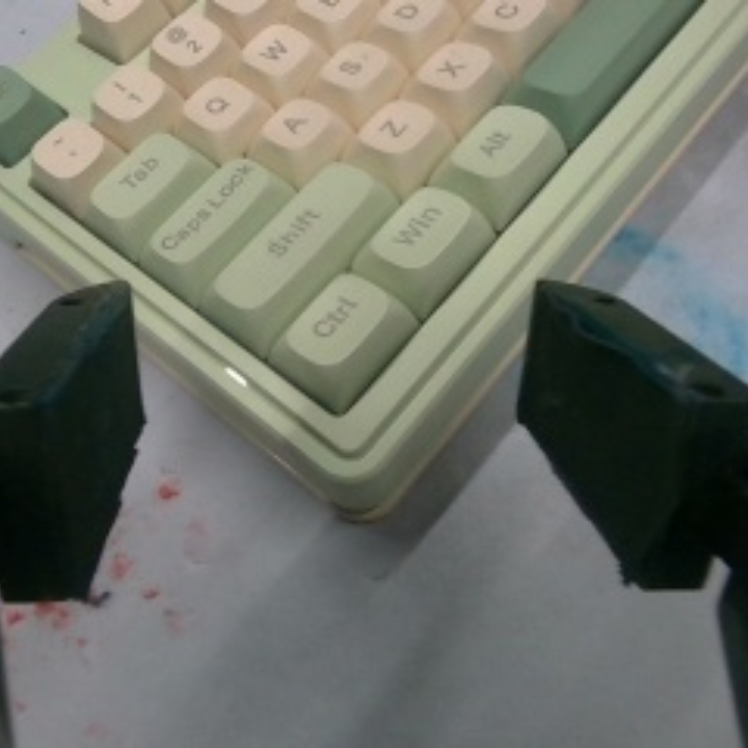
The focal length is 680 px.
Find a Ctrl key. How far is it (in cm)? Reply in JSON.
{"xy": [353, 328], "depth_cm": 11.7}
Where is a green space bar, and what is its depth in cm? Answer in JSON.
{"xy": [596, 54], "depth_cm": 13.2}
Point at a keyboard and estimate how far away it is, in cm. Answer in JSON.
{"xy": [331, 166], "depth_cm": 13.3}
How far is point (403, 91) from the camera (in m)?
0.141
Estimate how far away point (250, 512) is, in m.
0.137
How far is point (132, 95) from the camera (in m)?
0.150
